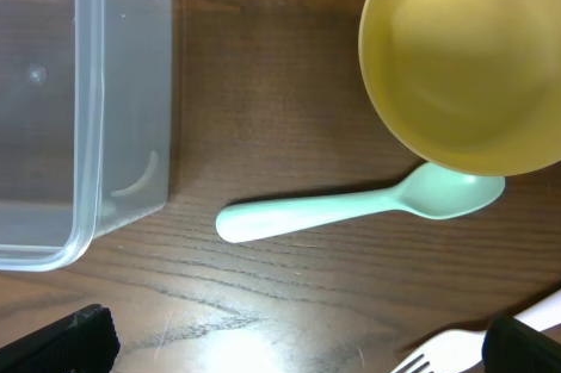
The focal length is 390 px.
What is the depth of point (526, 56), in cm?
20.6
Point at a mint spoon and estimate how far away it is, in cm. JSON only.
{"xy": [356, 207], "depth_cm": 21.8}
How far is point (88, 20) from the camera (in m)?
0.21
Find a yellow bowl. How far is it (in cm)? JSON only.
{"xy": [500, 69], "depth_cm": 20.9}
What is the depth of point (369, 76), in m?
0.18
